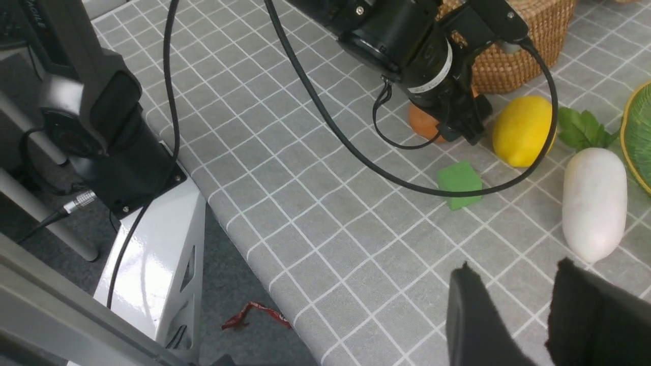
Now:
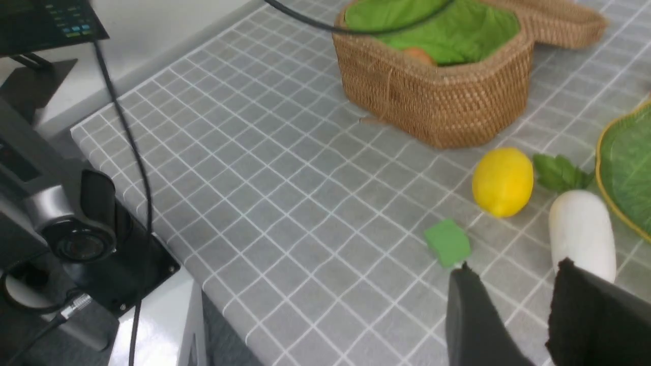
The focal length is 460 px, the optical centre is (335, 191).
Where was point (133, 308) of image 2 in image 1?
[136, 211]
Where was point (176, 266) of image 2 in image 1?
[182, 176]
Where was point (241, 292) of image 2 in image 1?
[247, 209]
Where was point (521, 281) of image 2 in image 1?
[527, 231]
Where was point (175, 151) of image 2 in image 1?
[189, 62]
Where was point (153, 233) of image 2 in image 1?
[162, 141]
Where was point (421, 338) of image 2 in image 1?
[420, 273]
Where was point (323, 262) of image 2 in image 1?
[332, 190]
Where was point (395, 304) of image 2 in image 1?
[399, 239]
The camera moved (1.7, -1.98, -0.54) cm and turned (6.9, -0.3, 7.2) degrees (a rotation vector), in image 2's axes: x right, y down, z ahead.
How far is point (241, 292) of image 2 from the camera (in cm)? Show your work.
Match in image 1: (247, 209)
Lens distortion: small
With the camera's turn undone = (247, 209) rotated by (-6.9, 0.3, -7.2) degrees = (255, 276)
Parallax in y = 276 - 292 = -16 px
Pixels from centre = 276 - 191 = 85 px
Depth = (focal length · move down - pixels from centre · move ahead) / parallax = (460 · (-1.98) - 85 · (-0.54)) / (-16) = (-910.8 - (-45.9)) / (-16) = -864.9 / (-16) = 54.1 cm
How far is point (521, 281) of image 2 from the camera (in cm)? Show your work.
Match in image 1: (527, 231)
Lens distortion: small
With the camera's turn undone = (527, 231) rotated by (-6.9, 0.3, -7.2) degrees = (540, 262)
Parallax in x = 540 - 521 = 19 px
Pixels from centre = 540 - 335 = 205 px
Depth = (focal length · move right - pixels from centre · move ahead) / parallax = (460 · 1.7 - 205 · (-0.54)) / 19 = (782 - (-110.7)) / 19 = 892.7 / 19 = 47.0 cm
